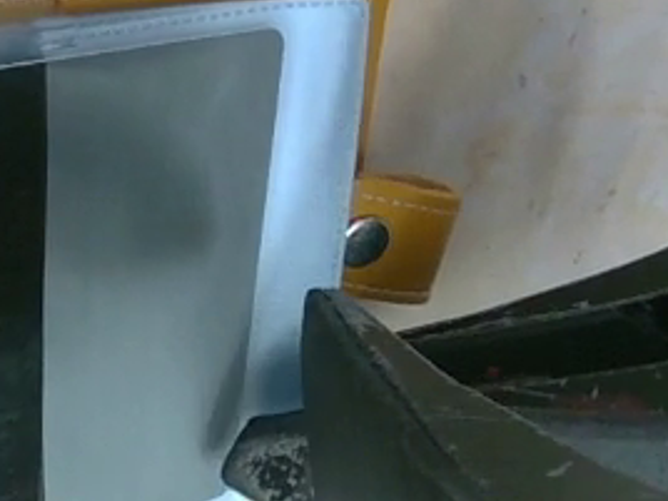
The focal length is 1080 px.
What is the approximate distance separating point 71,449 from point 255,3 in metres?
0.072

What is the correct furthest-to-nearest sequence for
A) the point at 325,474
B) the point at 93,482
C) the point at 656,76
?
the point at 656,76 → the point at 93,482 → the point at 325,474

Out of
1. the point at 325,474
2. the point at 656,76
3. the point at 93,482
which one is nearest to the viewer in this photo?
the point at 325,474

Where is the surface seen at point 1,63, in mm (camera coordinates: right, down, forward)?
(-42, -24, 131)

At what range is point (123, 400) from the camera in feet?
0.538

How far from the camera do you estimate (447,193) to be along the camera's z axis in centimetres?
18.6

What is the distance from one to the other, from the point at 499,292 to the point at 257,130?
98mm

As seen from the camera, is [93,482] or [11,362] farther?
[93,482]

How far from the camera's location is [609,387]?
0.163 metres

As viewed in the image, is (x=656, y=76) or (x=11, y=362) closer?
(x=11, y=362)

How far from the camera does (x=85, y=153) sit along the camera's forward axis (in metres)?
0.141

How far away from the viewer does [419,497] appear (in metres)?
0.094

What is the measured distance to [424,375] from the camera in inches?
4.57

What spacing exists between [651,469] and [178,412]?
6.8cm

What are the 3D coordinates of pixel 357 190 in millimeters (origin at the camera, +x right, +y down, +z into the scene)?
(3, -10, 175)

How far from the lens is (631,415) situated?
0.513 ft

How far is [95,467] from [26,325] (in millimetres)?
31

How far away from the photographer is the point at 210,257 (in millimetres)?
162

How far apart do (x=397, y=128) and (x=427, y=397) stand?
0.312 ft

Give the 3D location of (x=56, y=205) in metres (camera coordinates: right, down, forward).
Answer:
(-0.038, -0.006, 0.142)

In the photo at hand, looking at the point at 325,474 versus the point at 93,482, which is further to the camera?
the point at 93,482

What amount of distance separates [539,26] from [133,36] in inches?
3.81

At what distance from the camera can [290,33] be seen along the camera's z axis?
0.155 meters
